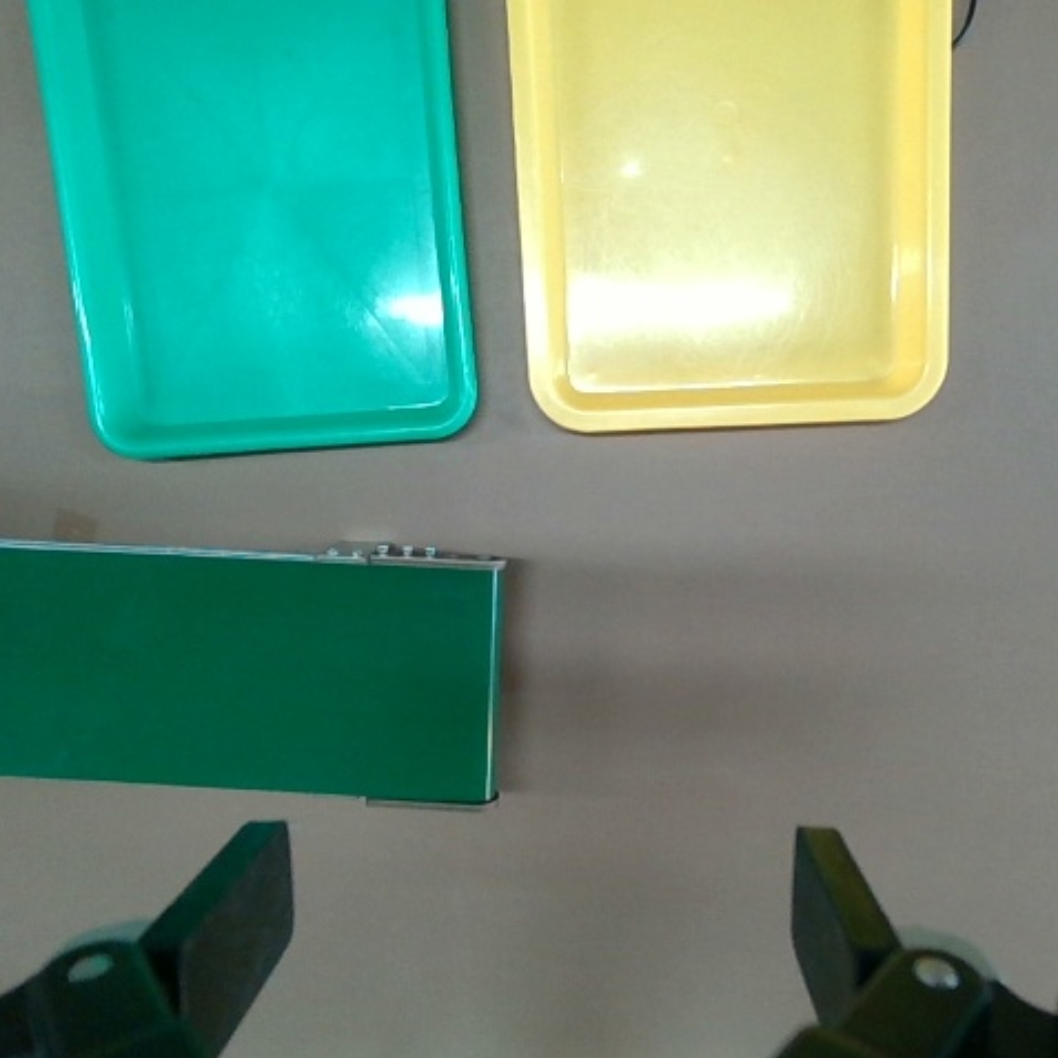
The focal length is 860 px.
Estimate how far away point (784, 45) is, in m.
0.535
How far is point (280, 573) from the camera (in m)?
0.520
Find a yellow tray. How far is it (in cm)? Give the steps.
Location: (737, 160)
Edges: (522, 216), (948, 216)
Apparent span = 948 - 522 = 426 px
True span ≈ 26.4 cm
Distance from the camera = focal length × true span / apparent span = 860 × 26.4 / 426 = 53.3 cm
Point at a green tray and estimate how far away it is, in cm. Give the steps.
Location: (253, 154)
Edges: (65, 233), (458, 201)
Apparent span = √((458 - 65)² + (233 - 201)²) = 394 px
True span ≈ 25.0 cm
Distance from the camera = focal length × true span / apparent span = 860 × 25.0 / 394 = 54.6 cm
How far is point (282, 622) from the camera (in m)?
0.524
